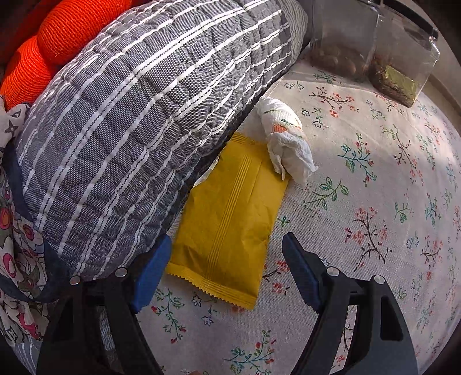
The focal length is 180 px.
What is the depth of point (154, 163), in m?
0.113
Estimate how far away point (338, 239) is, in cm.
11.5
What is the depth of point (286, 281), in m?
0.113
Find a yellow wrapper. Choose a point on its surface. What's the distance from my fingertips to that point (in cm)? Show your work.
Where the fingertips would meet: pixel (226, 237), depth ≈ 13.1 cm
Yellow wrapper: pixel (219, 246), depth ≈ 11.3 cm
Forward = object depth − fingertip depth = 11.3 − 13.1 = -1.8 cm
Right of the fingertips ≈ -0.4 cm
Down from the fingertips ≈ 0.2 cm
Distance = √(forward² + right² + down²) = √((-1.8)² + (-0.4)² + 0.2²) = 1.9 cm
